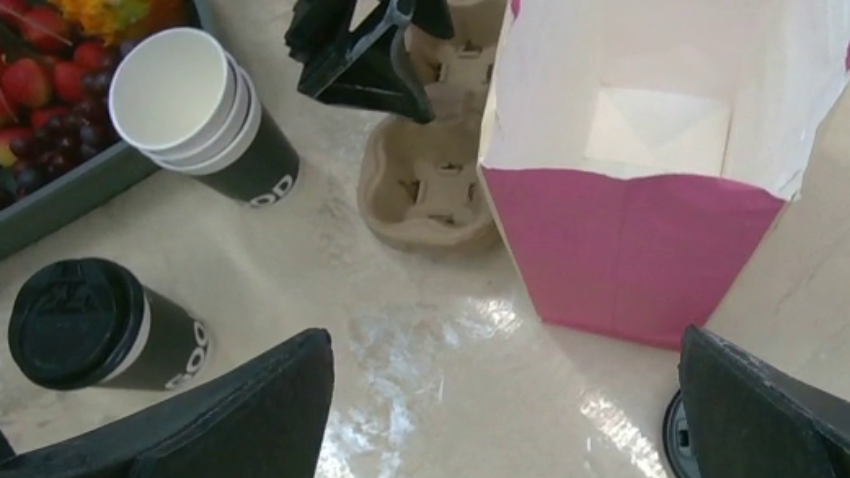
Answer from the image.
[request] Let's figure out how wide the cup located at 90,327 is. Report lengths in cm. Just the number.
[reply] 8.2
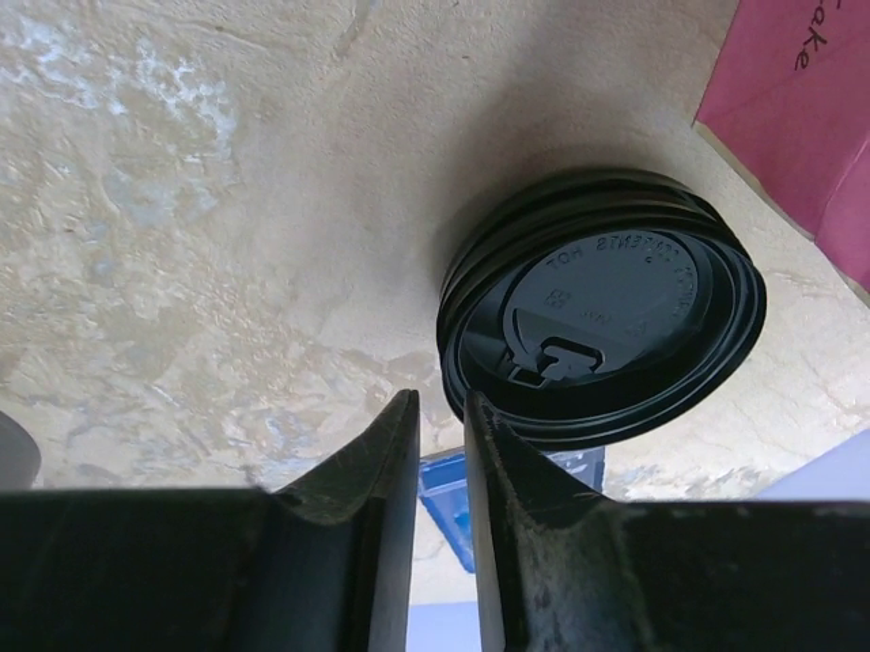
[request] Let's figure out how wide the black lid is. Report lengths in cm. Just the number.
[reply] 8.8
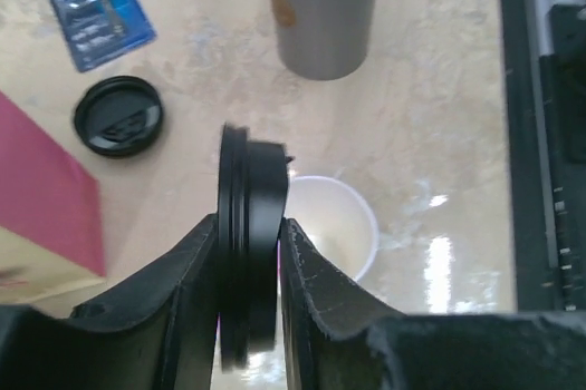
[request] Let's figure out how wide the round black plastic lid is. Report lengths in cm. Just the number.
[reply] 9.2
